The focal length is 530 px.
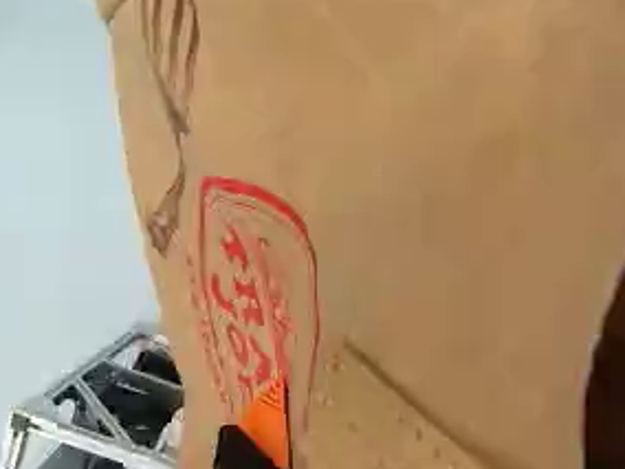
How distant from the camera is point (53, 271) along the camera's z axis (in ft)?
3.933

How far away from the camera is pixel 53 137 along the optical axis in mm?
1184

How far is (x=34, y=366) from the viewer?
120.9 centimetres

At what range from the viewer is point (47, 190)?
3.905 ft

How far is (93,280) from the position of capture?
1201mm

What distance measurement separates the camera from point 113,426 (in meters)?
0.663

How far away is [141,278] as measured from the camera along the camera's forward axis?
47.23 inches

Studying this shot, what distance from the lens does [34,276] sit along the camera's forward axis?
119.9 centimetres
